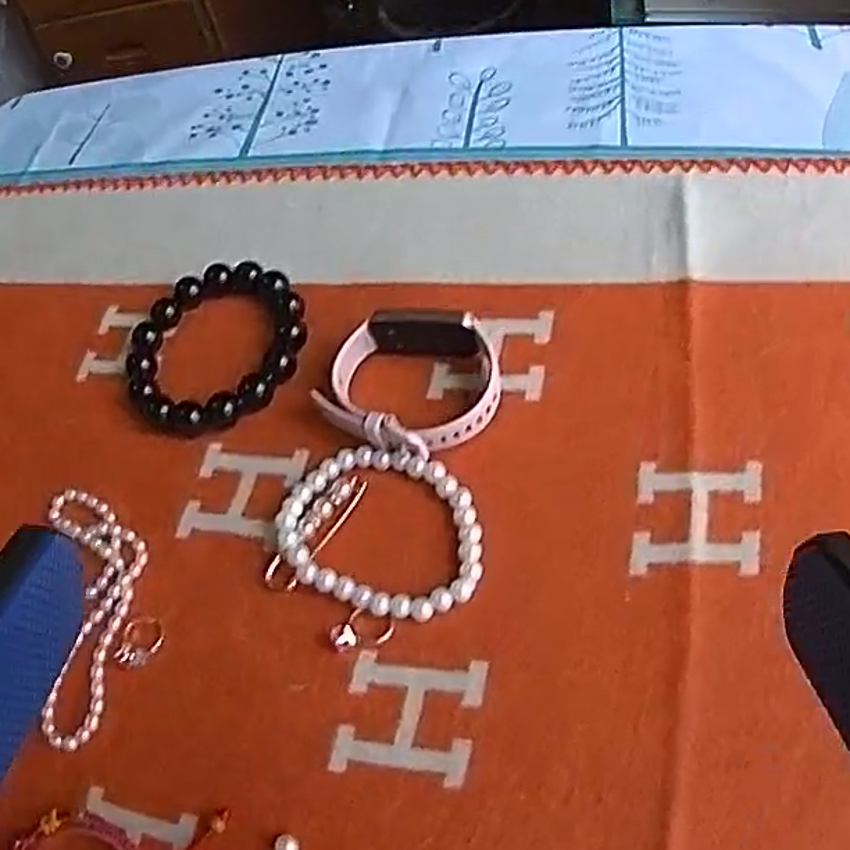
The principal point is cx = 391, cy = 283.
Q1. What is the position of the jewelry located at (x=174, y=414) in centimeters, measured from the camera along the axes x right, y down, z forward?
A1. (-11.0, 4.6, 34.8)

